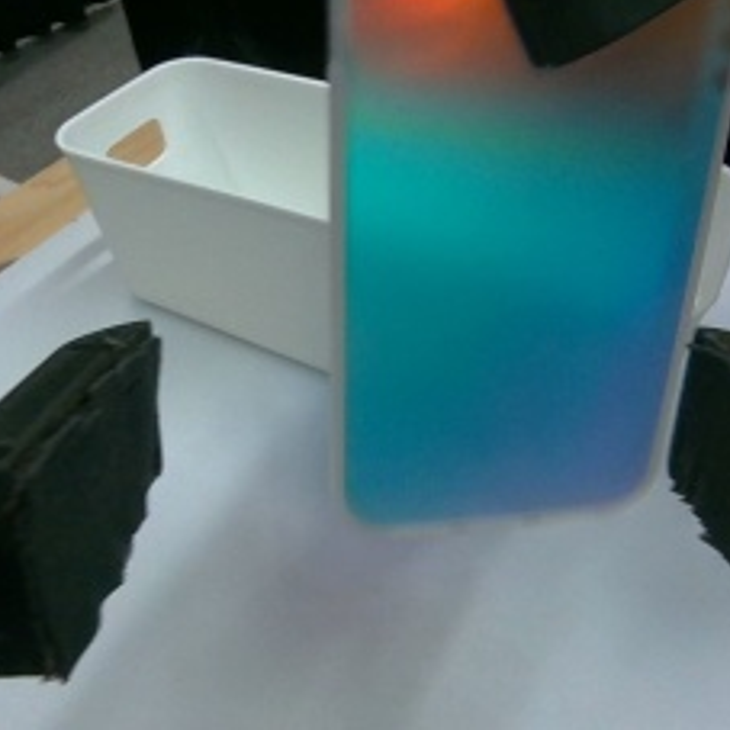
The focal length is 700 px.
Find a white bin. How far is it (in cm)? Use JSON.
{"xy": [204, 200], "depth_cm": 27.9}
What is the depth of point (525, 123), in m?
0.121
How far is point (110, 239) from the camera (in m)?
0.336
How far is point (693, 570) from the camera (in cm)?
25.2
